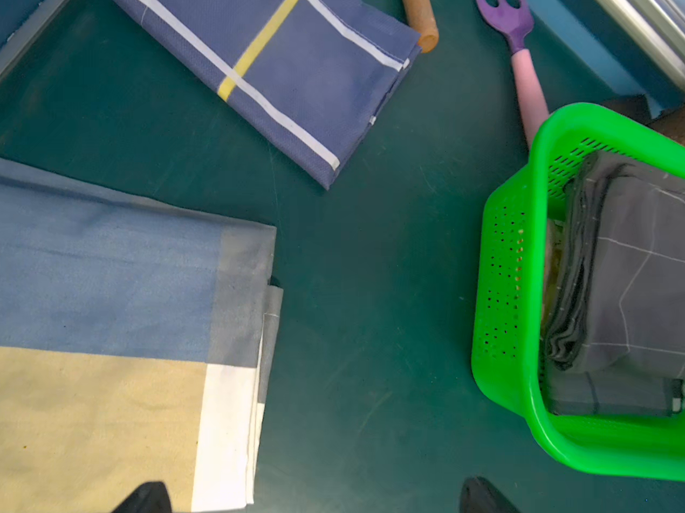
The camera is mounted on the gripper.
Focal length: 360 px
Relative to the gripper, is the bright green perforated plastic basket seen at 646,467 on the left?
No.
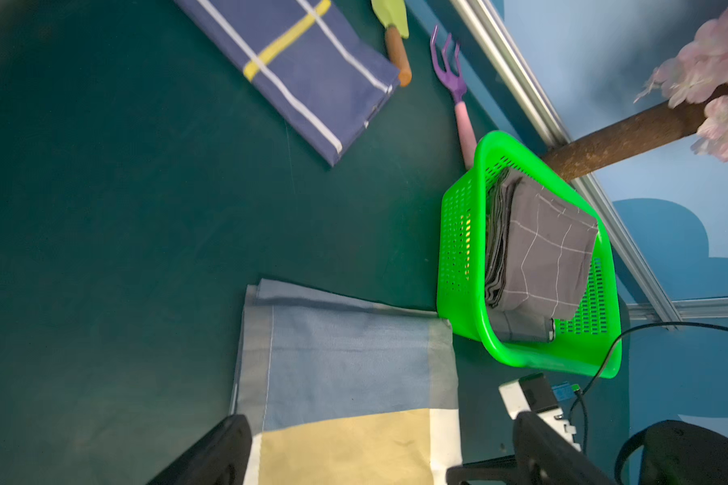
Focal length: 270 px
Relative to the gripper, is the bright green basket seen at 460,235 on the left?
No.
